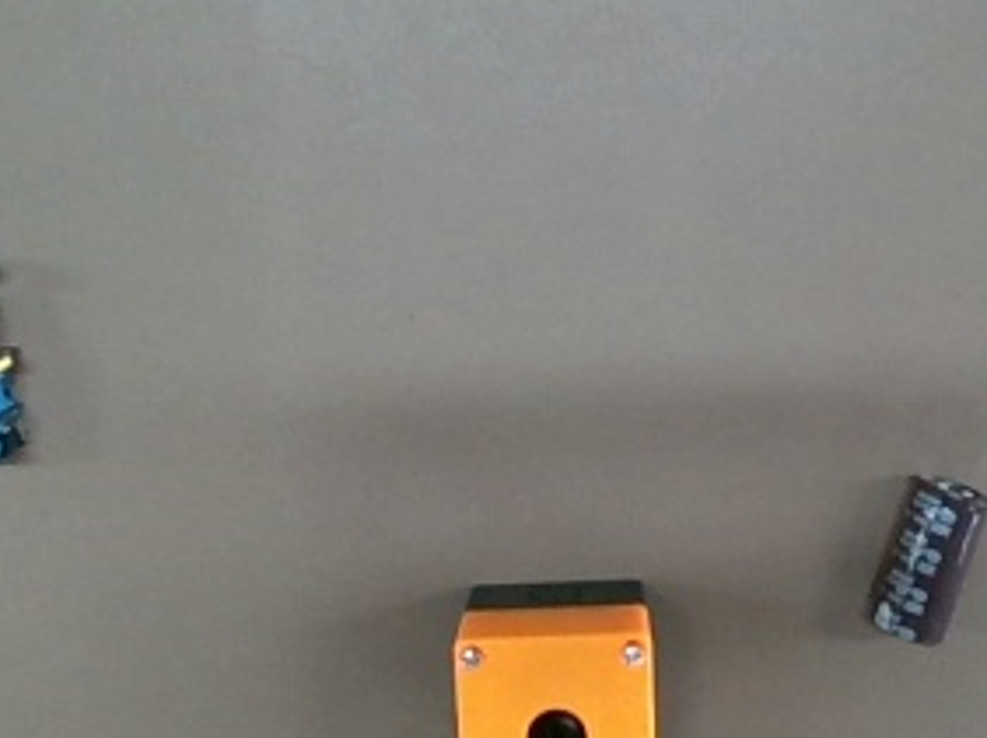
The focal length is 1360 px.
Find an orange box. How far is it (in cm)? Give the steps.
Position in the image: (551, 655)
Edge pixels: (458, 713), (654, 705)
Span in pixels = √((654 - 458)² + (713 - 705)²) = 196 px
True span ≈ 7.2 cm
Distance from the camera = focal length · true span / span in pixels = 1360 · 7.2 / 196 = 50.0 cm
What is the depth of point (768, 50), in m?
0.516
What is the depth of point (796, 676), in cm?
56.0
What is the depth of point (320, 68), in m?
0.516
